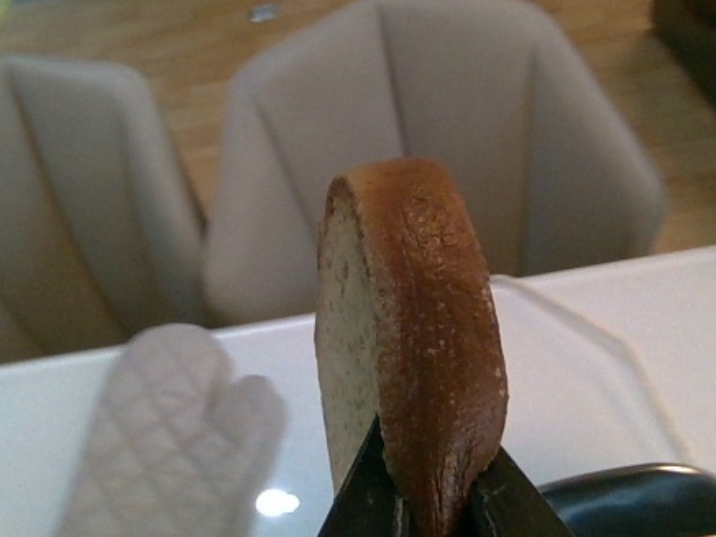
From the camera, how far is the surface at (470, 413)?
7.9 cm
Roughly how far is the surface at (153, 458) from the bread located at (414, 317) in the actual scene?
51.1 cm
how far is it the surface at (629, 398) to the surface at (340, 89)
42.5 cm
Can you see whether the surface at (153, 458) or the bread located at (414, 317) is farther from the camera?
the surface at (153, 458)
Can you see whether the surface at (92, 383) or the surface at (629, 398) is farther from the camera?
the surface at (92, 383)
